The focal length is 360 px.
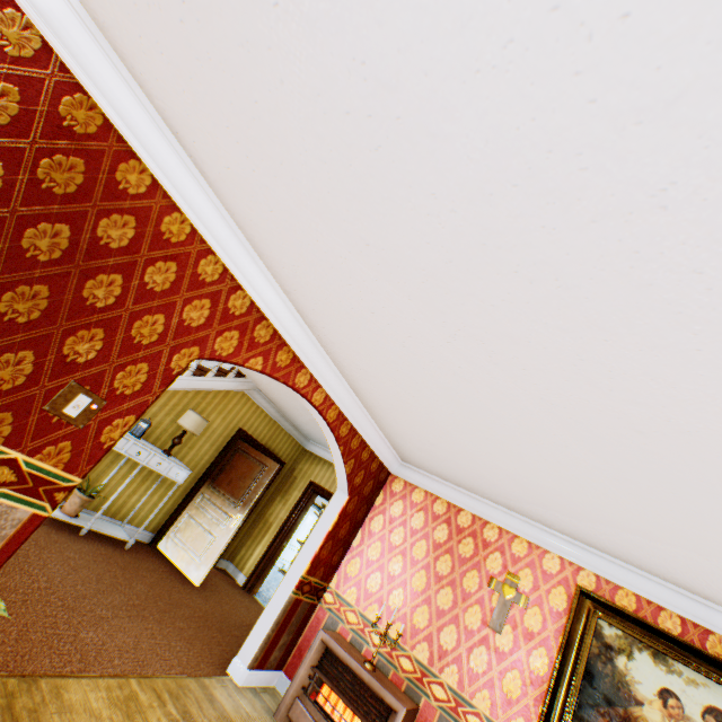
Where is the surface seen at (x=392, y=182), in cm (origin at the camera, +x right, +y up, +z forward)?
(14, 82, 165)

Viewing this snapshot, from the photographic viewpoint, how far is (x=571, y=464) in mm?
2805

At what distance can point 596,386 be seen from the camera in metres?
1.98

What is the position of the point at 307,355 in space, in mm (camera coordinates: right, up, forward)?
(-541, 51, 3646)

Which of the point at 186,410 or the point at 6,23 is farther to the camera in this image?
the point at 186,410

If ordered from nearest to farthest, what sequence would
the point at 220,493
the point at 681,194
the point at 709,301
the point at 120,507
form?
the point at 681,194 → the point at 709,301 → the point at 120,507 → the point at 220,493

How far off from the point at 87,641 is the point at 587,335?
14.9 feet

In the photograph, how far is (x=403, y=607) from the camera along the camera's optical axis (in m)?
4.48

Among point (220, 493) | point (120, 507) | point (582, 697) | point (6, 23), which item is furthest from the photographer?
point (220, 493)

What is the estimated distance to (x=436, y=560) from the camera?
467 centimetres

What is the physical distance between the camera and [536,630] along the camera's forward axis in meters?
3.89

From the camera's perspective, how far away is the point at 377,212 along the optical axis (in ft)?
6.03

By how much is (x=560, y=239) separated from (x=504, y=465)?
265 centimetres

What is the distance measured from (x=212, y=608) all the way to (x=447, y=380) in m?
5.30

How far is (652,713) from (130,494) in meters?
6.95

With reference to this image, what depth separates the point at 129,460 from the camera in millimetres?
5727

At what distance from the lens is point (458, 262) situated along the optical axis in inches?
71.2

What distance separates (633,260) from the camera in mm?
1342

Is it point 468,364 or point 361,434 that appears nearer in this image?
point 468,364

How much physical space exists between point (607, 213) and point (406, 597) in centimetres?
479

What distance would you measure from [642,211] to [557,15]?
640mm

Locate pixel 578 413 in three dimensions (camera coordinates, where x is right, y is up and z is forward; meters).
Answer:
(1.35, -0.33, 2.25)
